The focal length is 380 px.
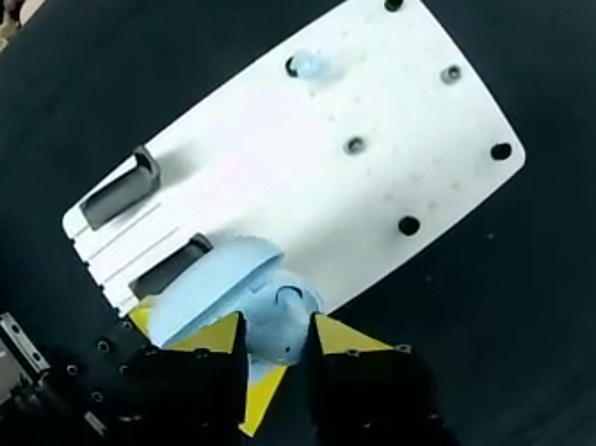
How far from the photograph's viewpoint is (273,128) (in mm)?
225

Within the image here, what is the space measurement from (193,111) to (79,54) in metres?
0.12

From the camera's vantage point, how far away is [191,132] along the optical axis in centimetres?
22.7

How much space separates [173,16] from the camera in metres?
0.23

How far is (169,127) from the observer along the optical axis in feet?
0.74

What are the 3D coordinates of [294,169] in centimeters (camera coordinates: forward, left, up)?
(22.8, 0.2, 3.3)

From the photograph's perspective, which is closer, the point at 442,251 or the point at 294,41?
the point at 294,41

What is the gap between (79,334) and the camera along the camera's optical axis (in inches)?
10.27

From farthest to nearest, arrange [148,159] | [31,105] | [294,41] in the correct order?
[31,105] > [294,41] > [148,159]

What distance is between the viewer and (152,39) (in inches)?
8.97

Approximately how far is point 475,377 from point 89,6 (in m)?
0.42

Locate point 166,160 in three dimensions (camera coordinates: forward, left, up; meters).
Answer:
(0.230, 0.085, 0.039)

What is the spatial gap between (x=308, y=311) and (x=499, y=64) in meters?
0.22

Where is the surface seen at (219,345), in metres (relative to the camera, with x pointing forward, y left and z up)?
(0.093, 0.020, -0.032)

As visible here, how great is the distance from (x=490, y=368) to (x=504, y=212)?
12.4 cm

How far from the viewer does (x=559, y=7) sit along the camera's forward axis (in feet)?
0.69

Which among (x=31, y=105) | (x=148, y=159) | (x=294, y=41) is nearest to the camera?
(x=148, y=159)

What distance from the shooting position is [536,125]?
227 millimetres

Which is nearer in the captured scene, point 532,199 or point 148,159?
point 148,159

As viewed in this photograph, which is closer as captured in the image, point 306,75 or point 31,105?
point 306,75

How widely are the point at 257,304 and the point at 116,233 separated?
16.9cm

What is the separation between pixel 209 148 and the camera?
8.98 inches

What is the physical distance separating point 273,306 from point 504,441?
307mm
